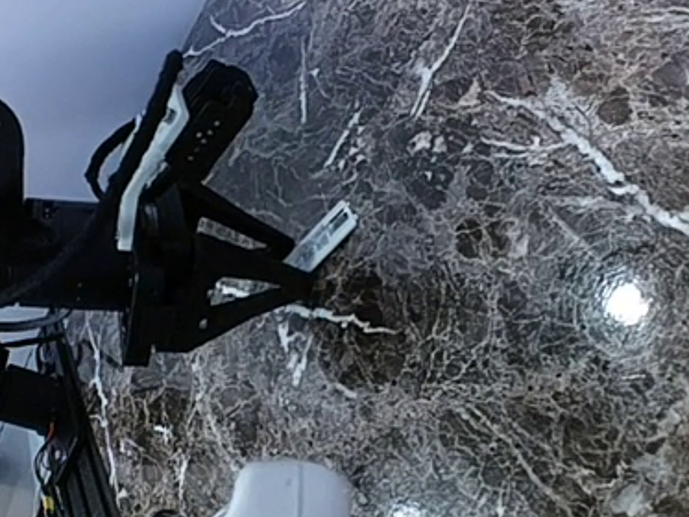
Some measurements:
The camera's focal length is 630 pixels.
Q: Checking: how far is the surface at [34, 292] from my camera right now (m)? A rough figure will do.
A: around 0.28 m
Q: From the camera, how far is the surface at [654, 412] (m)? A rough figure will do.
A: around 0.19 m
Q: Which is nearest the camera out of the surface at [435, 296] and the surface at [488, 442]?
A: the surface at [488, 442]
